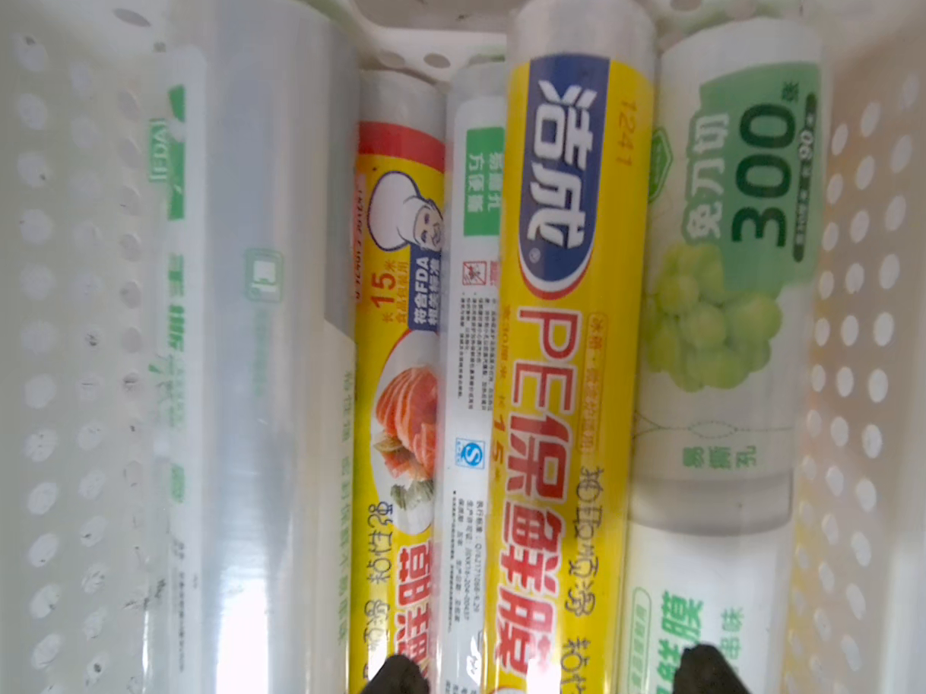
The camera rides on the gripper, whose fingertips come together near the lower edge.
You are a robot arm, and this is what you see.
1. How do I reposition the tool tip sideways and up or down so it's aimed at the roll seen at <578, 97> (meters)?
Right: 0.010 meters / up: 0.093 meters
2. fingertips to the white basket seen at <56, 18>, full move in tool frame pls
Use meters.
Left: 0.135 meters / up: 0.112 meters / forward: 0.108 meters
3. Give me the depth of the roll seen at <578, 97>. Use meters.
0.134 meters
